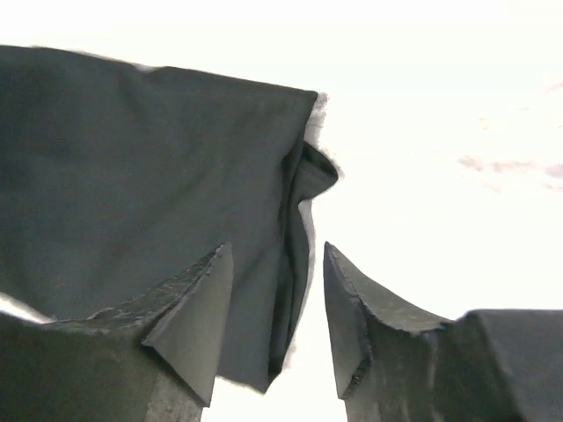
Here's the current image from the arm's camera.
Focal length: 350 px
Relative to the camera, pixel [406, 171] sits at a depth of 0.213 metres.
The photo places pixel [237, 215] at a depth of 0.239 metres.
Between pixel [30, 101] and pixel [345, 111], the lens is nearest to pixel [345, 111].
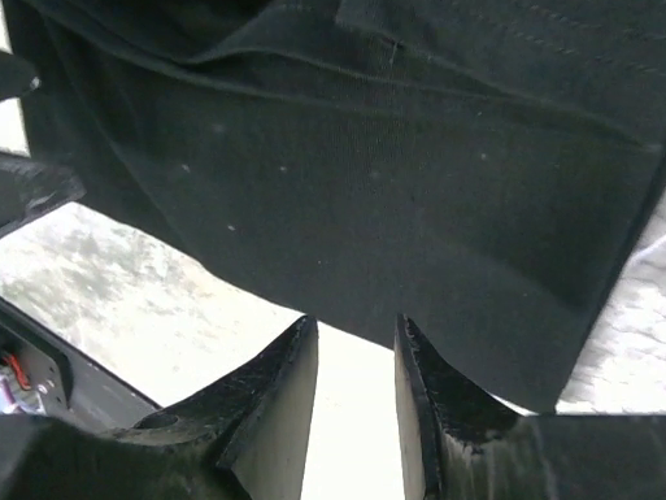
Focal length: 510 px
Relative to the camera, pixel [565, 182] sits at a depth of 0.155 metres.
The photo places pixel [630, 239] at a depth of 0.154 metres.
Between pixel [506, 346] and pixel [172, 313], the lens is nearest to pixel [506, 346].
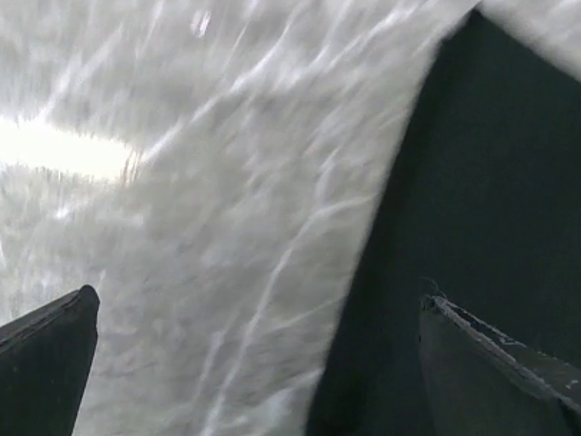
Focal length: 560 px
Relative to the camera, pixel [525, 16] sits at a depth of 0.300 metres.
The photo places pixel [352, 165] at a depth of 0.274 metres.
Between pixel [67, 325] and pixel [35, 7], the lens is nearest to pixel [67, 325].
